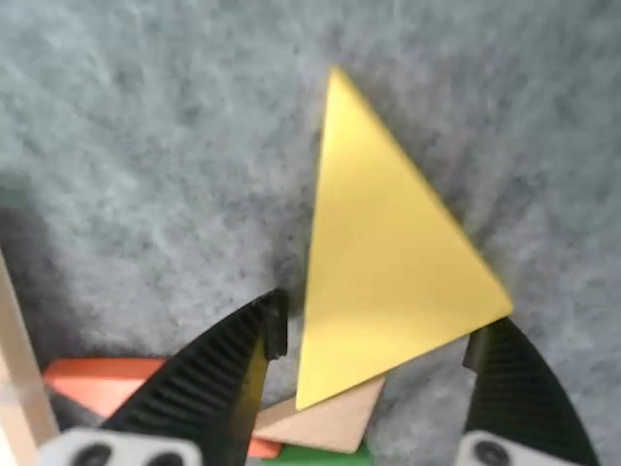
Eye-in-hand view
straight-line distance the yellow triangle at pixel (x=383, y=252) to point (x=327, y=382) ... 0.044 m
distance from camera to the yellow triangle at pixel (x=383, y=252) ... 0.097 m
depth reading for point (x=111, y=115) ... 0.092 m
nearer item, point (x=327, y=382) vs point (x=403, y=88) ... Point (x=403, y=88)
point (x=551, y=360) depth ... 0.119 m
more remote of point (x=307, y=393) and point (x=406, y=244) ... Point (x=307, y=393)
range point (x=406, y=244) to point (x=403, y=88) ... 0.032 m
